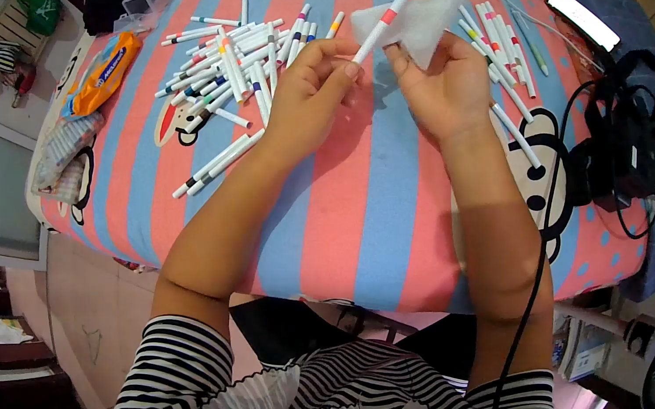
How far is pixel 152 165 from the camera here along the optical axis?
332 millimetres

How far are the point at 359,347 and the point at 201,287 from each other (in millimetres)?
292

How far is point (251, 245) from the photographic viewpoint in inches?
11.30

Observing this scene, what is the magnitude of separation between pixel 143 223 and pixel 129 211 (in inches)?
1.38

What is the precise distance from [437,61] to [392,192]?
142mm

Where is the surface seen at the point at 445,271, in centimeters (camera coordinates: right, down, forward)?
(12.9, 7.6, 27.2)

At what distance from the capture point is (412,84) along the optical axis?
0.23 metres

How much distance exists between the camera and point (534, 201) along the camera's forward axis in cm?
25.1

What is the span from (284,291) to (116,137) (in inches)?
14.87

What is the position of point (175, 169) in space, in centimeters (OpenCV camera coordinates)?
(-20.8, -4.5, 32.8)

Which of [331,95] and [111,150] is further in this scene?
[111,150]

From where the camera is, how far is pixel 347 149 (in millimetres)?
295

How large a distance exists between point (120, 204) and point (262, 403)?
350mm

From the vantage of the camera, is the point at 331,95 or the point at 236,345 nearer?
the point at 331,95

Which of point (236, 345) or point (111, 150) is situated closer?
point (111, 150)

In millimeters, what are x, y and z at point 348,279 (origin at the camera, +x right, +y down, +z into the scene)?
(24, 84, 295)

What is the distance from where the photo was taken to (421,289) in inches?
11.15

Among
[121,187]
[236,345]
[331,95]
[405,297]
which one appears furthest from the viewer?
[236,345]

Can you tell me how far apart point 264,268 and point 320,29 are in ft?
1.10

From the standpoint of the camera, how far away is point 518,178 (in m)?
0.26

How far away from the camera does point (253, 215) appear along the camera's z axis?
0.840ft

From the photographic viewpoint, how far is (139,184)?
330mm

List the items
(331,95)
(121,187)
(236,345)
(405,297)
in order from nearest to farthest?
(331,95) < (405,297) < (121,187) < (236,345)
